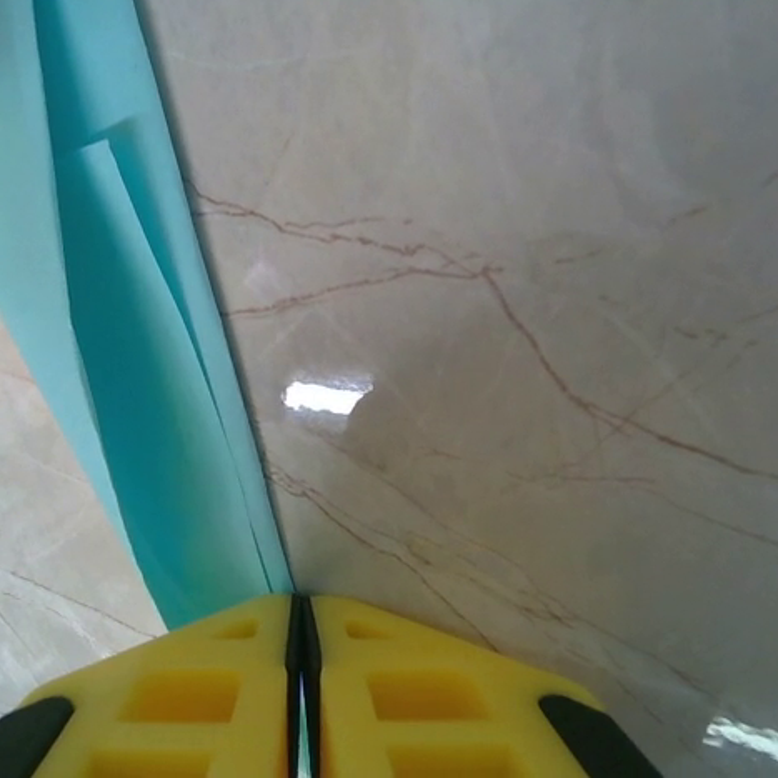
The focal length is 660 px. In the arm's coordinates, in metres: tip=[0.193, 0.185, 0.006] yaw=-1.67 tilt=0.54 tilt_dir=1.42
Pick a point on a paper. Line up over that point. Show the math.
Paper: at (54, 160)
Where the gripper would land: (310, 621)
Error right in the picture ≈ -0.037 m
Error up in the picture ≈ 0.062 m
Picture right, in the arm's axes = (cos(yaw), sin(yaw)) = (cos(-1.67), sin(-1.67)) = (-0.099, -0.995)
Picture up, in the arm's axes = (-sin(yaw), cos(yaw)) = (0.995, -0.099)
Move = error right · picture right + error up · picture up = -0.037 · (-0.099, -0.995) + 0.062 · (0.995, -0.099) = (0.065, 0.031) m
Goal = tip + move = (0.193, 0.185) + (0.065, 0.031) = (0.258, 0.216) m
Length of the move = √(0.065² + 0.031²) = 0.072 m
Already lined up (within 0.02 m)? 0.072 ≥ 0.02, so no
